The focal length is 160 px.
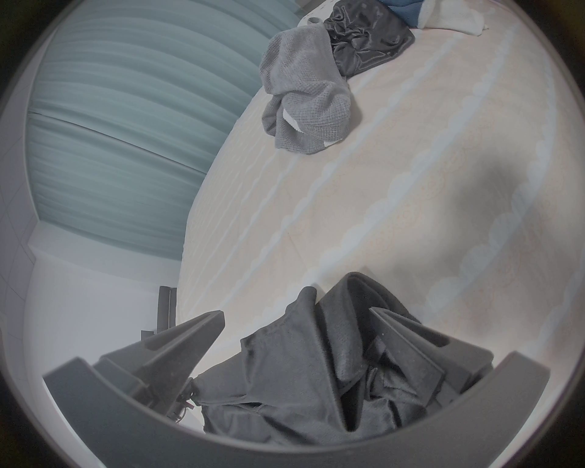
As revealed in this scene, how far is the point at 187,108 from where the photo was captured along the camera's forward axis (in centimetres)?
84.5

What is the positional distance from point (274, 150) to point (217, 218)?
28.4 centimetres

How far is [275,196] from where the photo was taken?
0.777ft

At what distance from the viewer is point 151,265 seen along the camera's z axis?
179.9cm

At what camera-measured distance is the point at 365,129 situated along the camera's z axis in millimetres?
144

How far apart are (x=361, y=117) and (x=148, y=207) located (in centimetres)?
203.1

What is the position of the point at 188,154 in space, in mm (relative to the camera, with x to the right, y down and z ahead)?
(-897, -692, 1119)

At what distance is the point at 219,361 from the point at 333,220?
1.147ft

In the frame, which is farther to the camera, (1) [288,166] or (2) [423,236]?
(1) [288,166]

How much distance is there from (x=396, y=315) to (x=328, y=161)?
0.546 feet

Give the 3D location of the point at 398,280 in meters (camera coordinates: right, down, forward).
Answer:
(0.075, 0.032, 0.096)

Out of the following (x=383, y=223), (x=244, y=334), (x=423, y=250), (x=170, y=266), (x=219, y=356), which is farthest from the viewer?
(x=170, y=266)

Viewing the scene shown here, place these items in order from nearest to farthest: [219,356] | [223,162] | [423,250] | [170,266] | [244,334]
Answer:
[423,250] → [244,334] → [219,356] → [223,162] → [170,266]

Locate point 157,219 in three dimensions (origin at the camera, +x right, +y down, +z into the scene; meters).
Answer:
(-1.555, -0.181, 1.477)

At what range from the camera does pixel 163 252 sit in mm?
1894

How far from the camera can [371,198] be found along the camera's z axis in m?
0.12

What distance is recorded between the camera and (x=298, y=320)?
13.4cm

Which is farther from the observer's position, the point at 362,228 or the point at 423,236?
the point at 362,228

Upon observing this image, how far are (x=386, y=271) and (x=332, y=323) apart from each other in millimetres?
55

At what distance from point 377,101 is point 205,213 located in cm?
69.8

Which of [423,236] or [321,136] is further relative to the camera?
[321,136]

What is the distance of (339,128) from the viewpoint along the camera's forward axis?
0.489 feet

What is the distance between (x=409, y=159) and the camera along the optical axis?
0.10m
